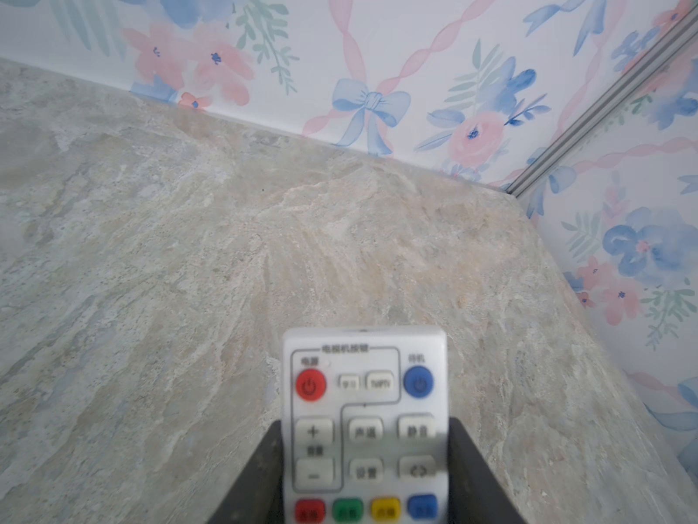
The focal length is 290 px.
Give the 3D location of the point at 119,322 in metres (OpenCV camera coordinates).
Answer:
(-0.189, 0.047, 0.251)

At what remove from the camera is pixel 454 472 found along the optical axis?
77mm

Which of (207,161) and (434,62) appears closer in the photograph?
(207,161)

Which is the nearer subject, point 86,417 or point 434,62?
point 86,417

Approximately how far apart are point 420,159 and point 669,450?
2.199 feet

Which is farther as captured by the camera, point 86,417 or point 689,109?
point 689,109

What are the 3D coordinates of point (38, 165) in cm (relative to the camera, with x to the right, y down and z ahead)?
(-29.2, -8.5, 29.4)

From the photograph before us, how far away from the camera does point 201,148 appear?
38.9 centimetres

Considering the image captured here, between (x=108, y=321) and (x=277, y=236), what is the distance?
176mm

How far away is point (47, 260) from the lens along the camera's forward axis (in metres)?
0.255

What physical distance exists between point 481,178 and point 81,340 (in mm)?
778

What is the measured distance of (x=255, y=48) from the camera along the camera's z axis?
15.98 inches

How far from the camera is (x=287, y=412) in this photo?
0.083 m

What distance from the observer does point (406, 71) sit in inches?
18.95

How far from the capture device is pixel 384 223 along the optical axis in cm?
46.5

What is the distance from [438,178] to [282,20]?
1.260 ft

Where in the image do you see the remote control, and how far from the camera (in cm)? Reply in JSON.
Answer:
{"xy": [364, 398], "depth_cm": 8.3}

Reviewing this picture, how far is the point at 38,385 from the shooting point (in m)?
0.212
